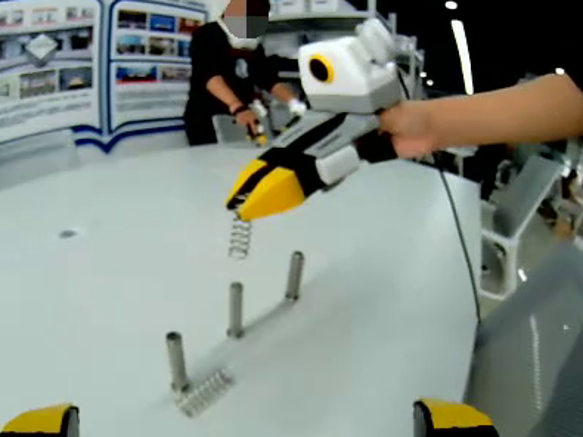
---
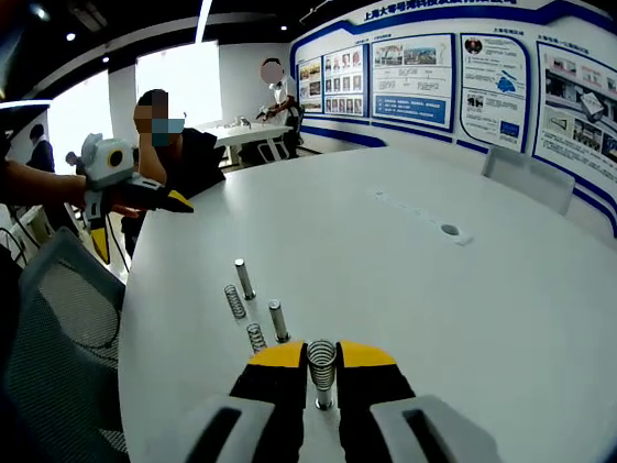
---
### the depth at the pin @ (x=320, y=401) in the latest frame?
about 0.16 metres

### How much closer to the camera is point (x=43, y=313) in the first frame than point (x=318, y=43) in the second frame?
2.72 metres

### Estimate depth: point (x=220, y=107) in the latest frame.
about 3.75 metres

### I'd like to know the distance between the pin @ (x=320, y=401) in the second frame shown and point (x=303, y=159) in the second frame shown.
about 0.85 metres

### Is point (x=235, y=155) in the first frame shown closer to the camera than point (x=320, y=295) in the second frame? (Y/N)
N

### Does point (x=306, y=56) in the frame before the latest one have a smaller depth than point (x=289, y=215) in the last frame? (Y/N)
Y

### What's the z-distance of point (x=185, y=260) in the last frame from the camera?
about 0.37 metres

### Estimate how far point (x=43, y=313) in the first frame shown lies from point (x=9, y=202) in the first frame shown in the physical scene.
about 0.57 metres

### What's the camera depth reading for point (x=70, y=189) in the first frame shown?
about 0.68 metres

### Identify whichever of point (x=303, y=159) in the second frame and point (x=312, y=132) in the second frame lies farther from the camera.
point (x=312, y=132) in the second frame

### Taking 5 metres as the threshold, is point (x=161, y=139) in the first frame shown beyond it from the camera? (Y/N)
N

